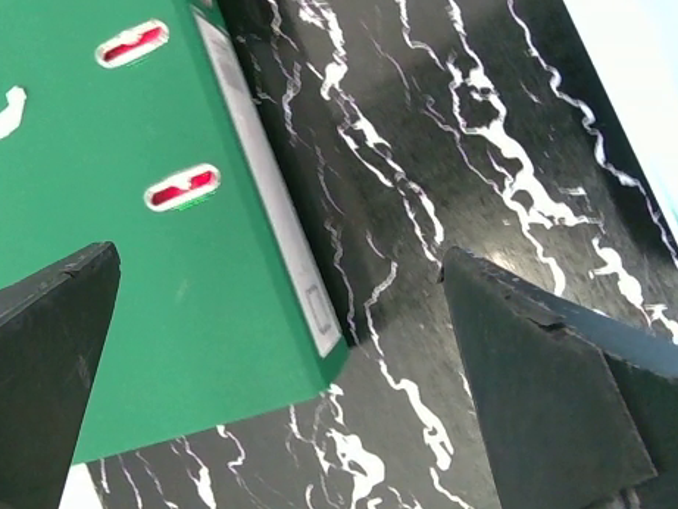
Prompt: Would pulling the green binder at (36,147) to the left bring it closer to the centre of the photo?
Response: no

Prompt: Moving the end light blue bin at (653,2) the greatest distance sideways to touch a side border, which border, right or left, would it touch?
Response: left

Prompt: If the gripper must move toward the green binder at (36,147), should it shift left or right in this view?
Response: left

